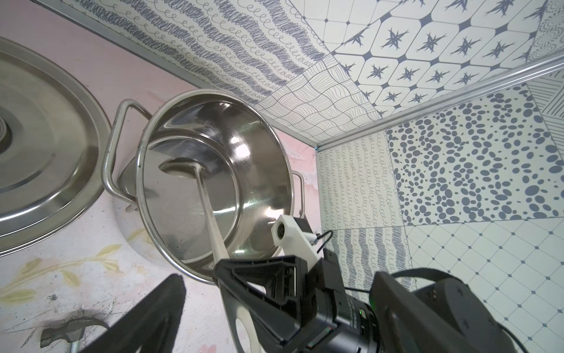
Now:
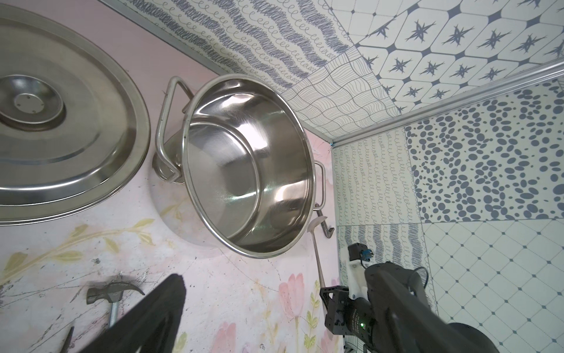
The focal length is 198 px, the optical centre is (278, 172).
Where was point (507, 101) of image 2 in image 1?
[481, 104]
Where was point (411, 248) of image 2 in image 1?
[395, 251]
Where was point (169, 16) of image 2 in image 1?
[135, 25]
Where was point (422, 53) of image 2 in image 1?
[398, 60]
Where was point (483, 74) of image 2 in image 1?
[458, 79]
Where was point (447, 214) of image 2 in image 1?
[428, 217]
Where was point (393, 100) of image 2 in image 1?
[373, 104]
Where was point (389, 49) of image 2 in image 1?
[365, 57]
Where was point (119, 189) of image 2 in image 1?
[79, 216]
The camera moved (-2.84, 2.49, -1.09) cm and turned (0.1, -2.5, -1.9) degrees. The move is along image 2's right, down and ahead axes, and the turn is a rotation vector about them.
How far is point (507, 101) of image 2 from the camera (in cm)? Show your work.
Match in image 1: (481, 104)
Lens distortion: small
Corrected for the turn = (481, 104) rotated by (-0.1, 2.5, 1.9) degrees = (502, 108)
Shift in y = 108 - 101 = 7 px, too small to triangulate
Depth ≈ 54.4 cm
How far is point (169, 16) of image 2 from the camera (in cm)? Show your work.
Match in image 1: (135, 25)
Lens distortion: small, but non-square pixels can throw off triangulation
Depth ≈ 39.7 cm
